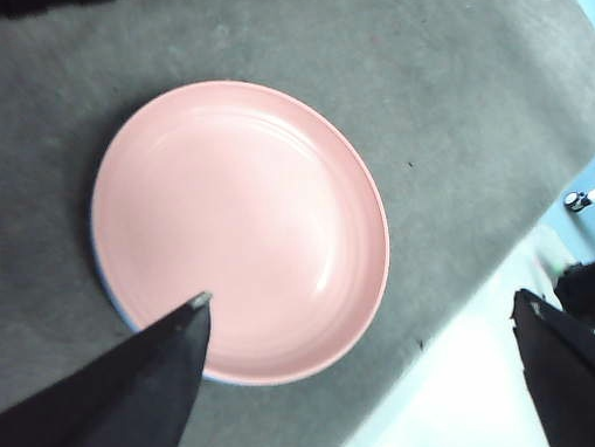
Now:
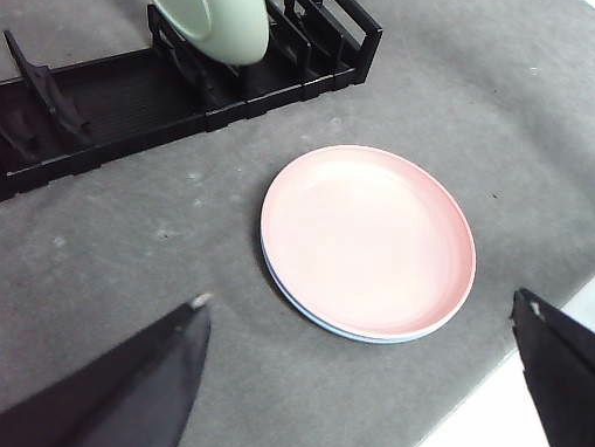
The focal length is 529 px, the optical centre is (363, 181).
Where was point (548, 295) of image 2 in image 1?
[453, 294]
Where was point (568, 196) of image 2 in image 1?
[484, 169]
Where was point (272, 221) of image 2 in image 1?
[112, 192]
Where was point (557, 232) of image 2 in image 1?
[469, 214]
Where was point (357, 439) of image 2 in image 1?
out of view
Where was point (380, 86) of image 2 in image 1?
out of view
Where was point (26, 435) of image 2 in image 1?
on the gripper
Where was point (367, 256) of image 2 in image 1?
[250, 246]
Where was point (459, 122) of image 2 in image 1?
[381, 57]
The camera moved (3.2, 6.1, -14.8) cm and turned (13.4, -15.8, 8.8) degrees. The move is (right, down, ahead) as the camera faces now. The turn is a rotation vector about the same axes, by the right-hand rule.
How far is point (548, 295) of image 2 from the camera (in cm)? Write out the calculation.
Same point in image 1: (453, 294)
Lens distortion: small
With the camera's turn undone = (453, 294) rotated by (-13.4, 15.8, -8.8) degrees = (661, 421)
Disparity in y = 421 − 295 = 126 px
Pixels from centre = 421 − 181 = 240 px
Depth = (focal length × move down − pixels from centre × move ahead) ÷ disparity = (529 × 6.1 − 240 × (-14.8)) ÷ 126 = (3226.9 − (-3552)) ÷ 126 = 6778.9 ÷ 126 = 53.8 cm
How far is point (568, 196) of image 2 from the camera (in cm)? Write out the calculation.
Same point in image 1: (484, 169)
Lens distortion: small
With the camera's turn undone = (484, 169) rotated by (-13.4, 15.8, -8.8) degrees = (663, 267)
Disparity in x = 663 − 568 = 95 px
Pixels from centre = 663 − 363 = 300 px
Depth = (focal length × move right − pixels from centre × move ahead) ÷ disparity = (529 × 3.2 − 300 × (-14.8)) ÷ 95 = (1692.8 − (-4440)) ÷ 95 = 6132.8 ÷ 95 = 64.6 cm
